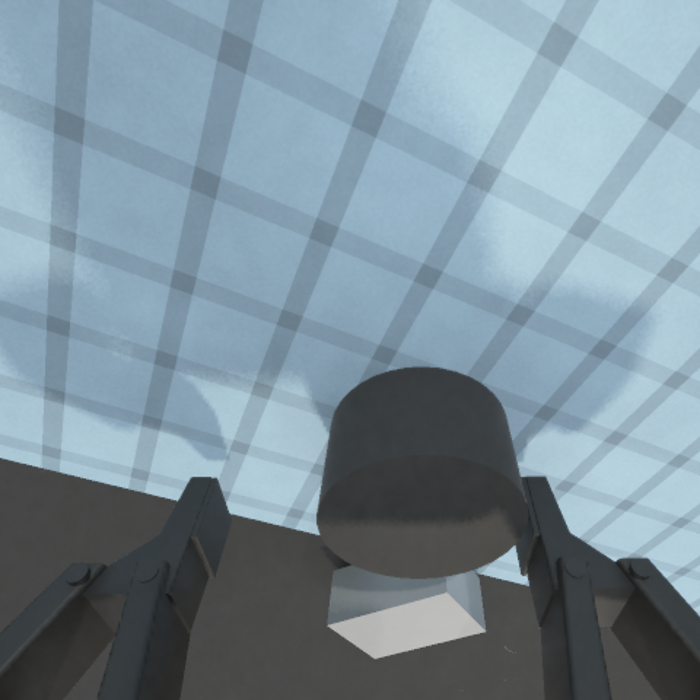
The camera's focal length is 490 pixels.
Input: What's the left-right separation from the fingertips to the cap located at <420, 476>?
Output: Close to 13 mm to the right.
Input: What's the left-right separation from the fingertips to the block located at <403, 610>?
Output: Close to 8 mm to the right.
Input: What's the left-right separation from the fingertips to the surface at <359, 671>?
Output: Close to 15 mm to the left.
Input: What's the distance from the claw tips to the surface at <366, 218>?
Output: About 78 mm.
